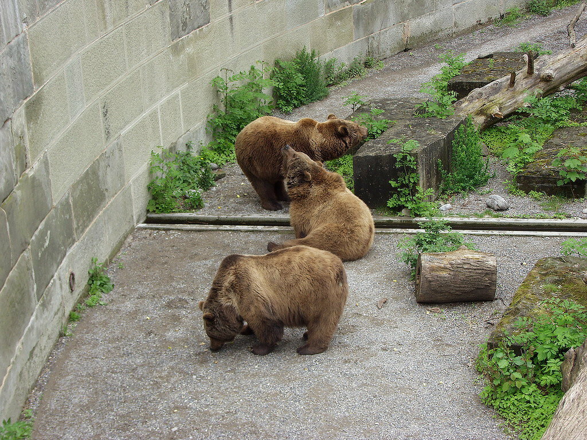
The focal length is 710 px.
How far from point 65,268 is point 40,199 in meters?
0.79

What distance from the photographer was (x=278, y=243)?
771 cm

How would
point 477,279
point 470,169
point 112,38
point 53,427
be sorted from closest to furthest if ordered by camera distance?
point 53,427
point 477,279
point 112,38
point 470,169

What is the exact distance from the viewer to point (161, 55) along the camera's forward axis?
28.1 feet

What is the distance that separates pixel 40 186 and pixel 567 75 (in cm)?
767

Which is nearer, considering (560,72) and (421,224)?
(421,224)

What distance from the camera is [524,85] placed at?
10.2m

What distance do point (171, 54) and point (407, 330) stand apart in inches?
189

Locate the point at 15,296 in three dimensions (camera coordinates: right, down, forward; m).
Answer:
(-1.98, 0.55, 5.11)

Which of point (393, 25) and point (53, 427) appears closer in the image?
point (53, 427)

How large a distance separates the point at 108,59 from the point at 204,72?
268 cm

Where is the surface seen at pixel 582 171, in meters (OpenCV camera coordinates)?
(3.28, -0.56, 8.12)

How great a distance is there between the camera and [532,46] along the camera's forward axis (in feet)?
41.6

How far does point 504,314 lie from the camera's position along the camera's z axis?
18.3 ft

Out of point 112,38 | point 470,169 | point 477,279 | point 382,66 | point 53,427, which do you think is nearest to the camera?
point 53,427

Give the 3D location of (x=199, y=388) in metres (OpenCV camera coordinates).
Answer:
(-0.70, 1.24, 5.27)

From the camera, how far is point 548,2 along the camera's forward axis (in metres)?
17.4

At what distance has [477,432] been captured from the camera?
4.61 metres

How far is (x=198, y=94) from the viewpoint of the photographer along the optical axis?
9750 millimetres

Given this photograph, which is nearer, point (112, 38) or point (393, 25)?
point (112, 38)

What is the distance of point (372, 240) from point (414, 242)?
0.60 metres

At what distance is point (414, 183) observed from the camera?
26.2 ft

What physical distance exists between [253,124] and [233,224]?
4.09 feet
